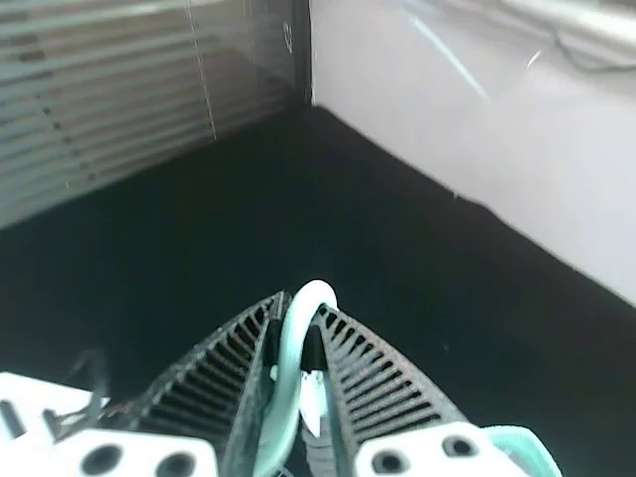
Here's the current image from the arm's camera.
- which one is more distant the pale wall located at (477, 129) or the spot at pixel (575, 145)
A) the spot at pixel (575, 145)
B) the pale wall located at (477, 129)
- B
- I'd like the distance from the camera to the spot at pixel (621, 313).
A) 19.8 centimeters
B) 31.5 centimeters
C) 50.0 centimeters
D) 12.5 centimeters
- C
- Tell me the distance from the viewpoint to the spot at pixel (125, 292).
A) 31.7 centimeters
B) 52.7 centimeters
- B
- The spot at pixel (438, 378) is how far from the pale wall located at (477, 129)?
A) 21.3 centimeters
B) 30.7 centimeters
- B
- What distance separates the spot at pixel (438, 378) from the camera?
A) 45.4 centimeters
B) 83.9 centimeters
C) 24.6 centimeters
D) 13.3 centimeters
- A
- the spot at pixel (65, 346) vs the spot at pixel (147, 263), which is further away
A) the spot at pixel (147, 263)
B) the spot at pixel (65, 346)
- A
- How far into the scene is the spot at pixel (217, 205), counting from the camera?
A) 33.4 centimeters
B) 17.3 centimeters
C) 124.7 centimeters
D) 64.5 centimeters
- D
